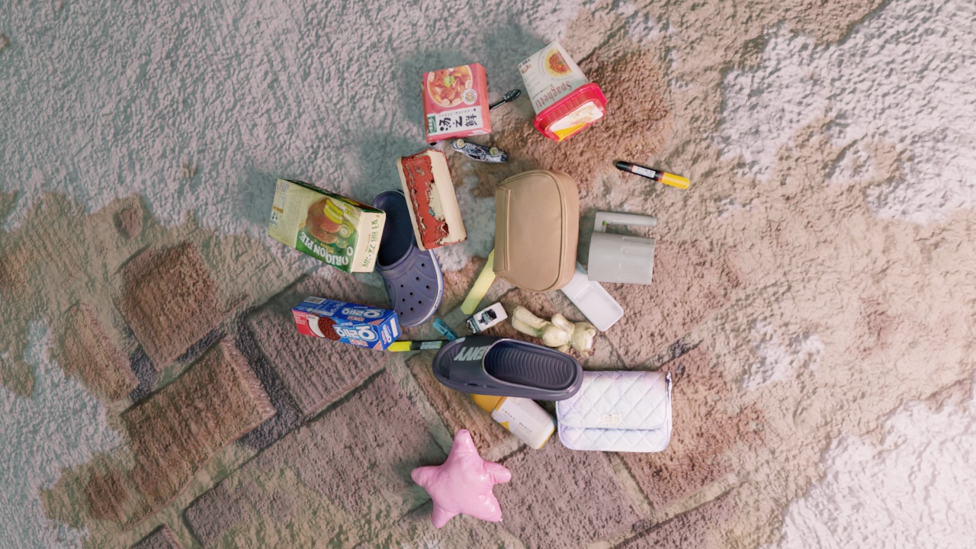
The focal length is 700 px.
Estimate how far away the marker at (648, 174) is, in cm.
115.7
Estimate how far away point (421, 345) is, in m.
1.296
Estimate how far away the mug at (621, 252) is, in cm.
115.7
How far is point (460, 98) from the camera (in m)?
1.189
